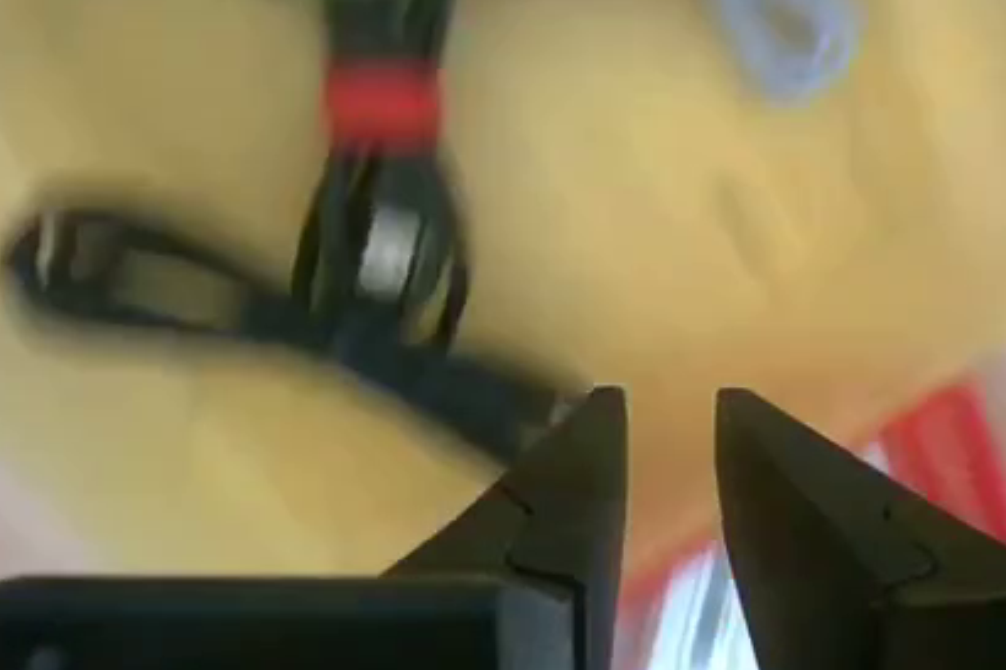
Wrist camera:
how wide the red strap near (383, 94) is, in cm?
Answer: 2.7 cm
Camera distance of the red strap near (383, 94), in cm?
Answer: 18.8 cm
